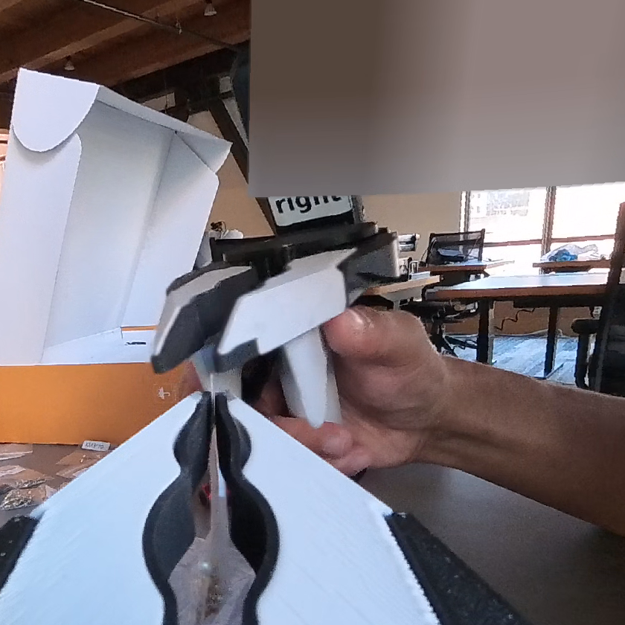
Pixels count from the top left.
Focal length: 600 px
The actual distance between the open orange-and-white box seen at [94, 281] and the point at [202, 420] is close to 28.3 inches.
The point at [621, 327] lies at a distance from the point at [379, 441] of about 84.2 inches.
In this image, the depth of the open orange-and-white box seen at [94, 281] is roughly 30.9 inches.
